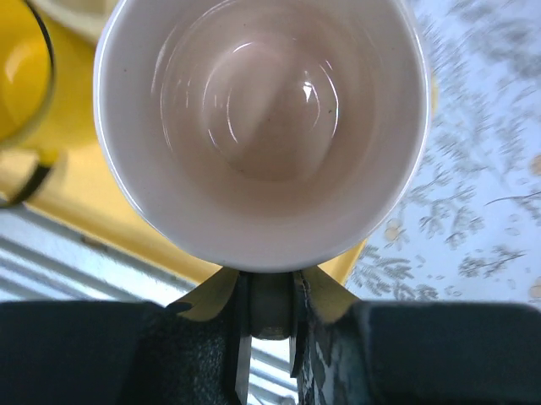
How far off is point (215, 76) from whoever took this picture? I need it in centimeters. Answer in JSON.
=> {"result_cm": 12.0}
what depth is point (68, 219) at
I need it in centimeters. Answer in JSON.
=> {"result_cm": 25.0}
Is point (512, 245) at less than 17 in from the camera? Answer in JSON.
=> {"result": true}
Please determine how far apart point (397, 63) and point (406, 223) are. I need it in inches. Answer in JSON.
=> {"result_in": 7.8}
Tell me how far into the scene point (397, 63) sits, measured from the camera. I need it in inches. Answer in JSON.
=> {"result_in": 3.5}
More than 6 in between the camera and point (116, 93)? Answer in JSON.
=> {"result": false}
